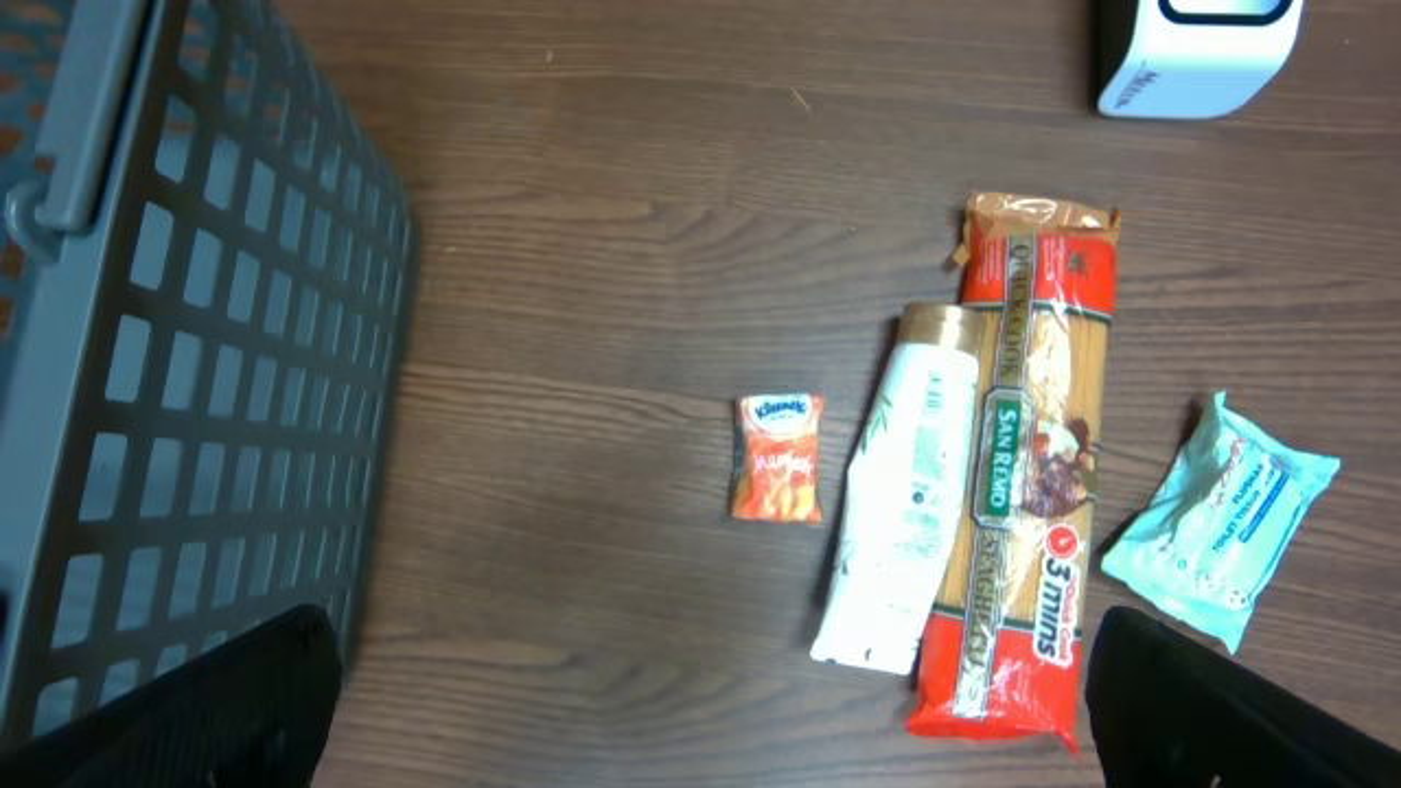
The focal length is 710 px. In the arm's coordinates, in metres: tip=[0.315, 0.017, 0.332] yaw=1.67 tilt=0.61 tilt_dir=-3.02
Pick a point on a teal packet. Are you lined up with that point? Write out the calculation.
Teal packet: at (1194, 557)
Spot straight below the gripper: (711, 539)
Error right in the picture ≈ 0.271 m
Error up in the picture ≈ -0.008 m
Picture right, in the arm's axes = (cos(yaw), sin(yaw)) = (cos(1.67), sin(1.67)) = (-0.099, 0.995)
Picture up, in the arm's axes = (-sin(yaw), cos(yaw)) = (-0.995, -0.099)
Move = error right * picture right + error up * picture up = 0.271 * (-0.099, 0.995) + (-0.008) * (-0.995, -0.099) = (-0.019, 0.270) m
Target = tip + move = (0.315, 0.017) + (-0.019, 0.270) = (0.296, 0.287) m
Distance to move = sqrt((-0.019)^2 + 0.270^2) = 0.271 m
Lined up (within 0.02 m)? 0.271 >= 0.02, so no
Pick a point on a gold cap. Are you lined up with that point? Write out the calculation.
Gold cap: at (935, 325)
Spot straight below the gripper: (711, 539)
Error right in the picture ≈ 0.126 m
Error up in the picture ≈ 0.121 m
Picture right, in the arm's axes = (cos(yaw), sin(yaw)) = (cos(1.67), sin(1.67)) = (-0.099, 0.995)
Picture up, in the arm's axes = (-sin(yaw), cos(yaw)) = (-0.995, -0.099)
Move = error right * picture right + error up * picture up = 0.126 * (-0.099, 0.995) + 0.121 * (-0.995, -0.099) = (-0.133, 0.113) m
Target = tip + move = (0.315, 0.017) + (-0.133, 0.113) = (0.182, 0.130) m
Distance to move = sqrt((-0.133)^2 + 0.113^2) = 0.175 m
Lined up (within 0.02 m)? 0.175 >= 0.02, so no
